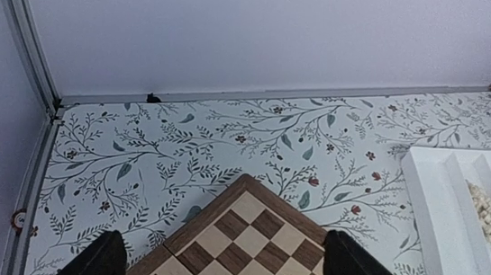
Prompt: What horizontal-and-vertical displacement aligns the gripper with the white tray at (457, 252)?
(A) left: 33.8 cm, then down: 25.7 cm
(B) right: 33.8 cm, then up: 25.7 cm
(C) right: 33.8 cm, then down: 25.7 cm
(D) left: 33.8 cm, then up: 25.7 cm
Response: (C) right: 33.8 cm, then down: 25.7 cm

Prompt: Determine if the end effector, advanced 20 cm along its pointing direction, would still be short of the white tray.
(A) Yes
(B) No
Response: (B) No

